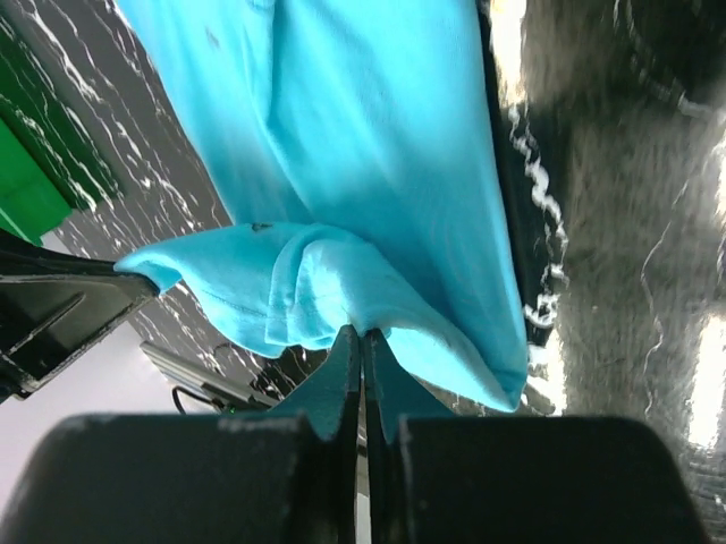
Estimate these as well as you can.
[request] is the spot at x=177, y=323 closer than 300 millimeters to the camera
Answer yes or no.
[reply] No.
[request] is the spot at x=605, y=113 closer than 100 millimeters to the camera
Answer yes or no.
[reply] No.
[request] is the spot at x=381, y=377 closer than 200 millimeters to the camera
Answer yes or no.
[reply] Yes.
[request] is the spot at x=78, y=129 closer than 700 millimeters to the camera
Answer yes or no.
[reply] Yes.
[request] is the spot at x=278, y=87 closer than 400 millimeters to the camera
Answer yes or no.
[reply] Yes.
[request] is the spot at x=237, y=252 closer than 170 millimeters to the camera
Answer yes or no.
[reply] No.
